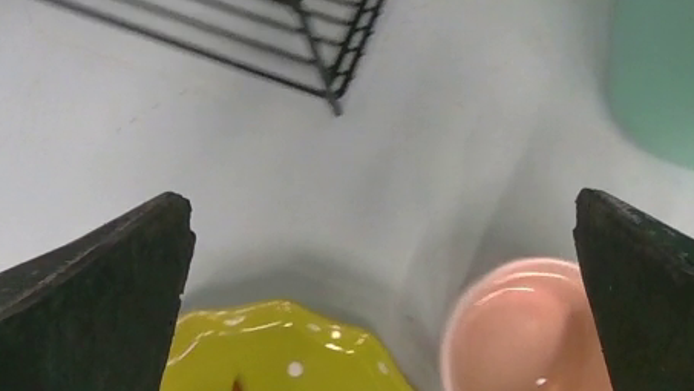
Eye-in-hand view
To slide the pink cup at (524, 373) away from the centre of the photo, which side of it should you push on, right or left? left
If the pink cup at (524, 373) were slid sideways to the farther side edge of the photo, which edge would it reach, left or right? left
